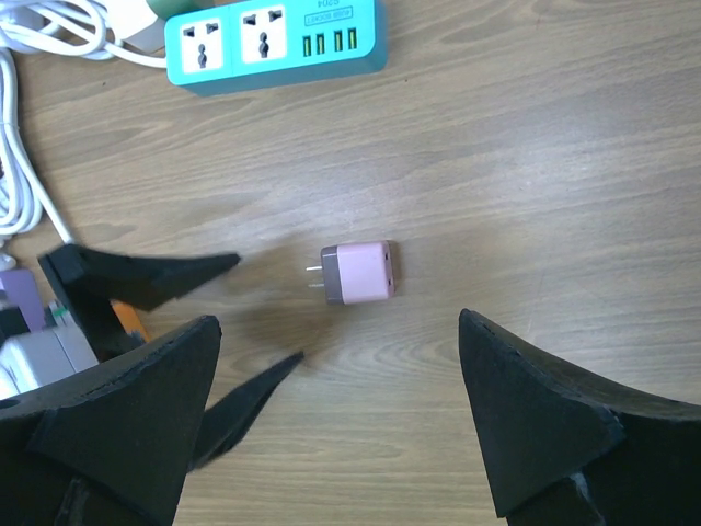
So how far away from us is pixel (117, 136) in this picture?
375 millimeters
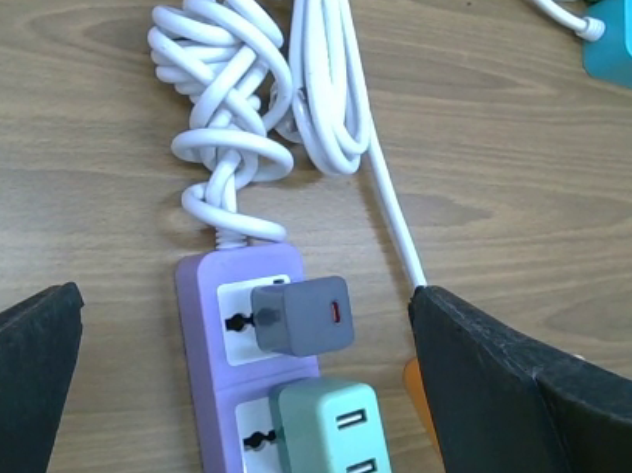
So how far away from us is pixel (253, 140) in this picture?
253 millimeters
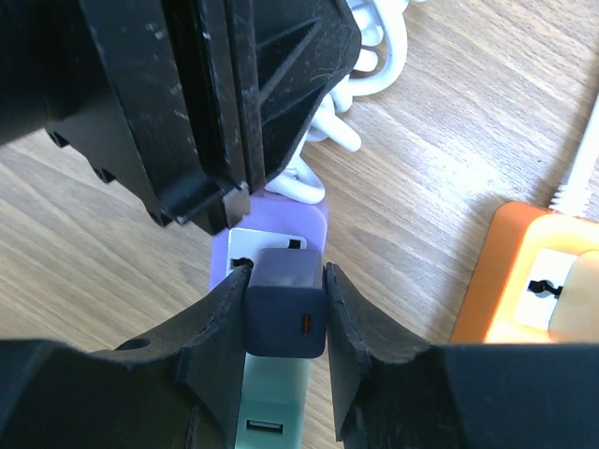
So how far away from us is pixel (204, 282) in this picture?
190 millimeters
